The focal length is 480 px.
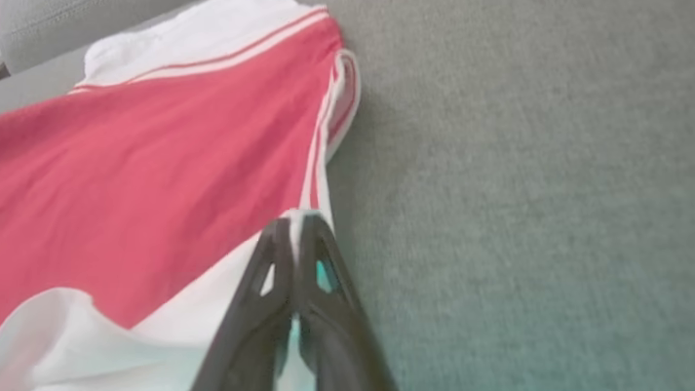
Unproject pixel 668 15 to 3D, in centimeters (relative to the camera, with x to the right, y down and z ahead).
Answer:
(11.2, -6.3, 17.9)

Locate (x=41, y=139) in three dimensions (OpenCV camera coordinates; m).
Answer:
(-0.158, -0.029, 0.230)

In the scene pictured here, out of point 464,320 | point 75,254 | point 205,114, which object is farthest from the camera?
point 205,114

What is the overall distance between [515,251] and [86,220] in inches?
6.53

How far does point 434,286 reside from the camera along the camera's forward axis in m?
0.148

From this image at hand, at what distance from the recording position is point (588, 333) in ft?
0.433

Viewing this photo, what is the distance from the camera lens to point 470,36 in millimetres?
200

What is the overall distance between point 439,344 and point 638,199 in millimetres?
71

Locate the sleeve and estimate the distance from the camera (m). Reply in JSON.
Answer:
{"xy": [75, 370], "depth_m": 0.126}

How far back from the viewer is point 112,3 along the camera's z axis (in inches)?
18.29

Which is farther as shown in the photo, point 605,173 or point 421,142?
point 421,142

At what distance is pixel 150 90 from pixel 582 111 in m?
0.186

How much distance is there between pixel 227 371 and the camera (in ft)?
0.222

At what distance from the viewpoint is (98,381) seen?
12.7 cm

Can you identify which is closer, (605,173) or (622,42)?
(605,173)

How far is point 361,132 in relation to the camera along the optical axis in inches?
7.40

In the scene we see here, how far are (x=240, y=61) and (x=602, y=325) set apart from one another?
0.585ft

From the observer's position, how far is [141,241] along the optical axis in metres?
0.172
